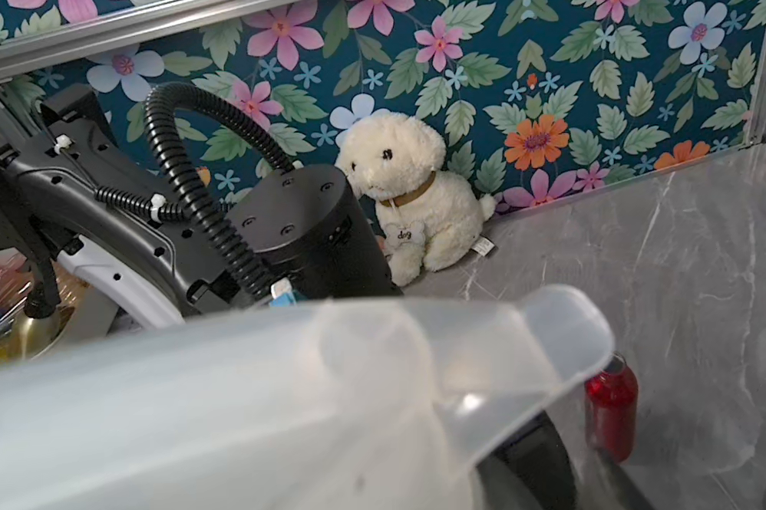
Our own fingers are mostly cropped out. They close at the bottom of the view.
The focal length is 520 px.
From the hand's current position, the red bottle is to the right.
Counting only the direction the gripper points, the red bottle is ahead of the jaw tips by 274 mm.
